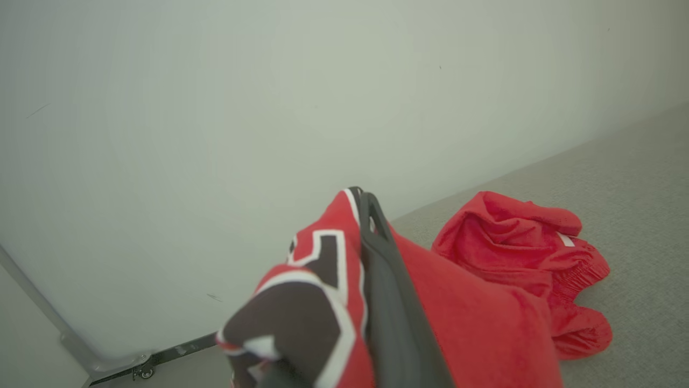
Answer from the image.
[INFO] measured depth of the surface at (310,217): 0.849 meters.
[INFO] measured depth of the surface at (516,93): 0.762 meters.
[INFO] measured depth of the surface at (598,105): 0.803 meters.
